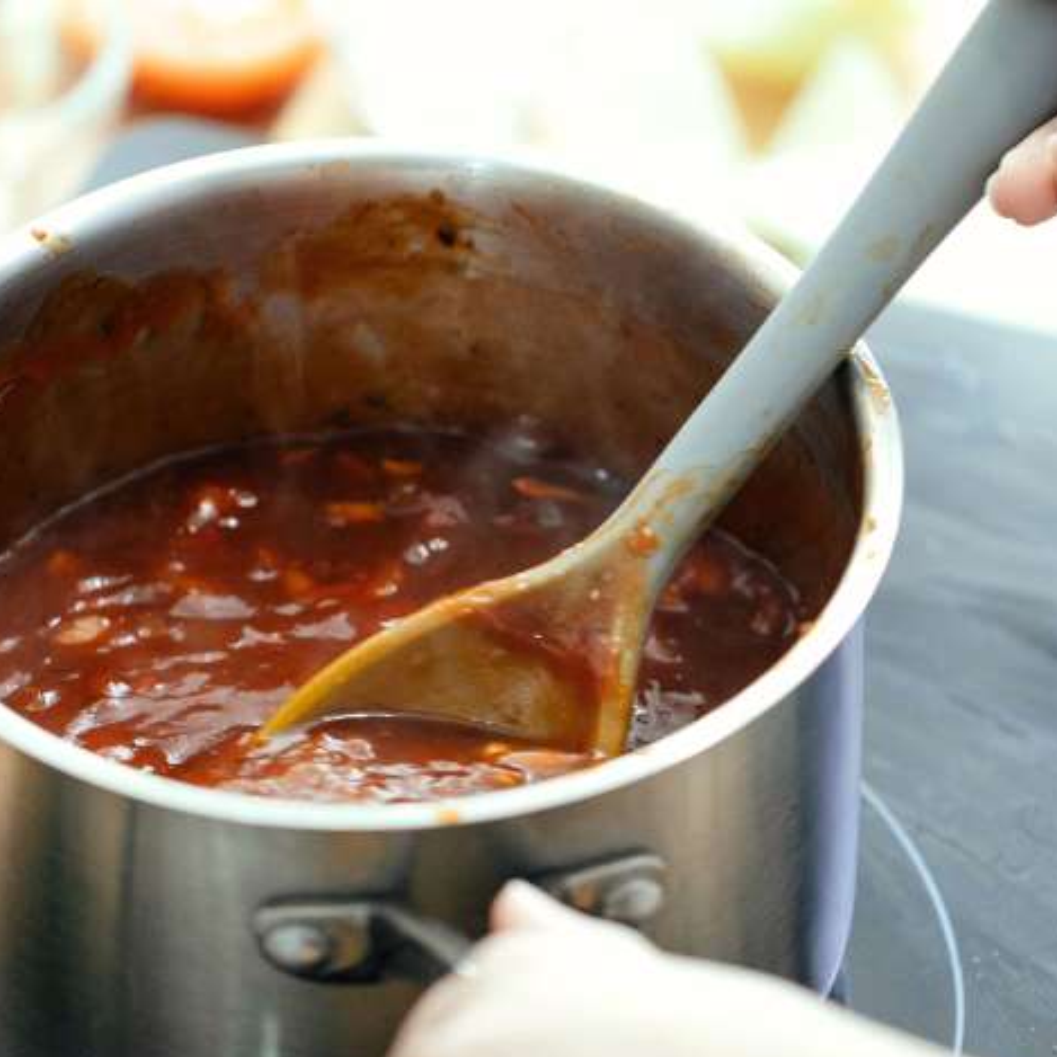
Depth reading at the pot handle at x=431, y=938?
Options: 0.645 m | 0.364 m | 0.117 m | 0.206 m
0.645 m

